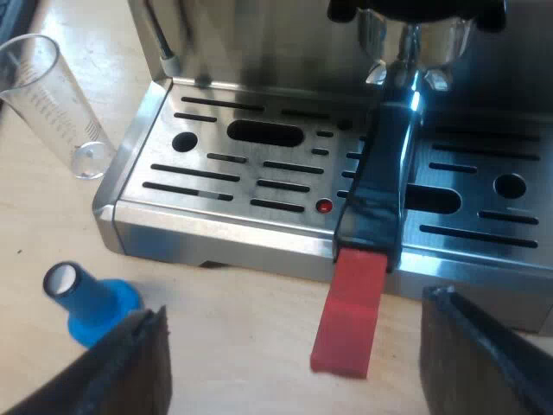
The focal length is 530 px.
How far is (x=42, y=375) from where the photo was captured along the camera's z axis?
36.7 centimetres

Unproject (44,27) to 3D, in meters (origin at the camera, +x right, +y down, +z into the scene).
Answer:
(-0.252, -0.200, 0.560)

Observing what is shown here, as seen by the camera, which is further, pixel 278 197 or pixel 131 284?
pixel 131 284

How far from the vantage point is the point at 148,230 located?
0.357m

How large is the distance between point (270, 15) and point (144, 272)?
0.203 metres

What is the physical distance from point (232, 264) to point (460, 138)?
183 millimetres

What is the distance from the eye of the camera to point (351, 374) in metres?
0.186

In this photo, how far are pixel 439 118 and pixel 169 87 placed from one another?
204mm

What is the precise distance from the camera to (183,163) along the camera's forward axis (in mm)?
371

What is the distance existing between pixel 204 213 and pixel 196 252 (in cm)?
3.0

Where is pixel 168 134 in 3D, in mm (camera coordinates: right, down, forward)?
(-85, -61, 387)

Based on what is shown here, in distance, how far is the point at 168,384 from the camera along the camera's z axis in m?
0.120

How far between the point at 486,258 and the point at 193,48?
243 mm

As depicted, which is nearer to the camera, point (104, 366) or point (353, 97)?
point (104, 366)

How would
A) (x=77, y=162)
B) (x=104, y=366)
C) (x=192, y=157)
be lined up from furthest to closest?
(x=77, y=162), (x=192, y=157), (x=104, y=366)

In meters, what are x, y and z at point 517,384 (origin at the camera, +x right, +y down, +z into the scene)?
(0.033, 0.024, 0.075)

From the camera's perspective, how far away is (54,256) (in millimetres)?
414

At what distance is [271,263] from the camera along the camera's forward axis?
348 mm

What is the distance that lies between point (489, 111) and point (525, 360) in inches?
12.26

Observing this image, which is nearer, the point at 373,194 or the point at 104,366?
the point at 104,366

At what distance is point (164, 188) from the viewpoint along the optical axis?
1.203 ft

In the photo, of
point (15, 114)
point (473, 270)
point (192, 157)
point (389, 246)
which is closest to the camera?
point (389, 246)

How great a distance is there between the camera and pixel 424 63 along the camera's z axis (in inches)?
9.92
